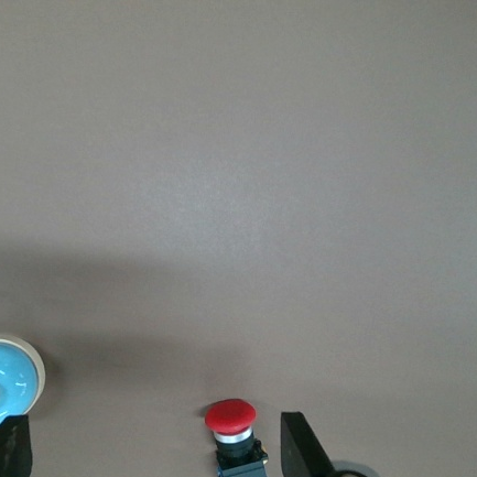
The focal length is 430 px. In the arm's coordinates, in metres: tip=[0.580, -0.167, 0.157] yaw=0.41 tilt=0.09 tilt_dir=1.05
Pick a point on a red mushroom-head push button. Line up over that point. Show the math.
Red mushroom-head push button: at (237, 457)
Spot straight below the gripper: (150, 332)
Error right in the image ≈ 0.063 m
Error up in the image ≈ -0.092 m
Image right, in the arm's axes = (cos(yaw), sin(yaw)) = (cos(0.41), sin(0.41)) = (0.917, 0.399)
Image up, in the arm's axes = (-sin(yaw), cos(yaw)) = (-0.399, 0.917)
Move = error right × image right + error up × image up = 0.063 × (0.917, 0.399) + (-0.092) × (-0.399, 0.917) = (0.094, -0.059) m
Goal = tip + move = (0.580, -0.167) + (0.094, -0.059) = (0.674, -0.226) m
Distance to move = √(0.094² + (-0.059)²) = 0.111 m
Lined up before the move (within 0.02 m)? 0.111 ≥ 0.02, so no
